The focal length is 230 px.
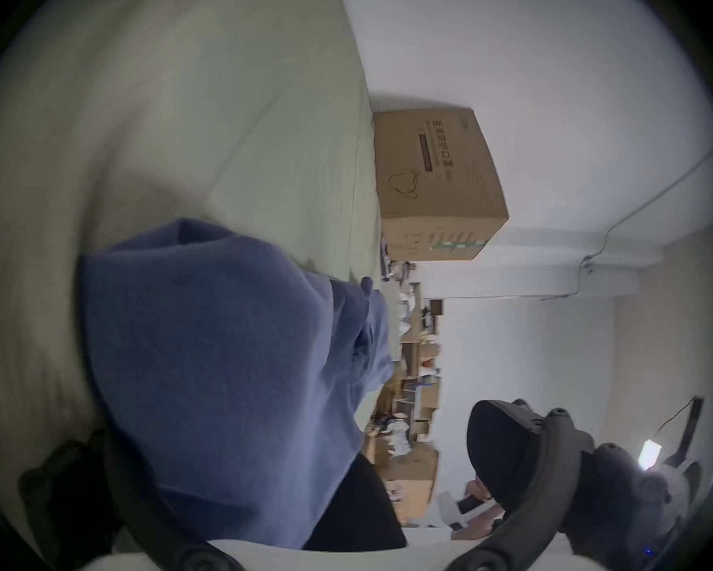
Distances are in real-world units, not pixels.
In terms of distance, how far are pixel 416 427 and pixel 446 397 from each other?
0.600m

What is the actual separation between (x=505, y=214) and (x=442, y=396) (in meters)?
2.938

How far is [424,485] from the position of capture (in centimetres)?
144.0

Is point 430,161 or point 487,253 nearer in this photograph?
point 430,161

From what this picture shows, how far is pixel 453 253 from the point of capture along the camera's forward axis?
3.586 ft

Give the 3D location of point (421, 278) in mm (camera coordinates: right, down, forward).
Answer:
(913, -106, 3188)

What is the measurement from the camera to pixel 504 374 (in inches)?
110.73

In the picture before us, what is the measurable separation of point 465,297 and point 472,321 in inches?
13.62

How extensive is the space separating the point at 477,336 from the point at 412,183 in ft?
9.405

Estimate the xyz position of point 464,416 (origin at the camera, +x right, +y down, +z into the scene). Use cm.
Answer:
(160.0, 188.3, 280.5)

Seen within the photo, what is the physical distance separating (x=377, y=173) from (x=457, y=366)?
9.708 feet

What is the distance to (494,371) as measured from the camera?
284.9cm

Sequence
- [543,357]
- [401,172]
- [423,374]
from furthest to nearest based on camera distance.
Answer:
[543,357], [423,374], [401,172]

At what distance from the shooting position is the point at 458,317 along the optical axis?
3.059 meters

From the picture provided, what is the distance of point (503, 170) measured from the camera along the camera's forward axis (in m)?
1.238

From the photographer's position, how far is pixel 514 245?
225.6 cm

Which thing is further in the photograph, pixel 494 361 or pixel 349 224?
pixel 494 361

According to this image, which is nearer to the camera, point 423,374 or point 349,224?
point 349,224

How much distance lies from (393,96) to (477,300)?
2.933m

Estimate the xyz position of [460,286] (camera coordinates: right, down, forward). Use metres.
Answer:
(1.474, 0.011, 3.099)

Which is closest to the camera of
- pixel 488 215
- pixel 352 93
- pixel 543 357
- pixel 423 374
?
pixel 352 93

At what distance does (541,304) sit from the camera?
9.424 ft

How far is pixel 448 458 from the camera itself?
270.6 cm
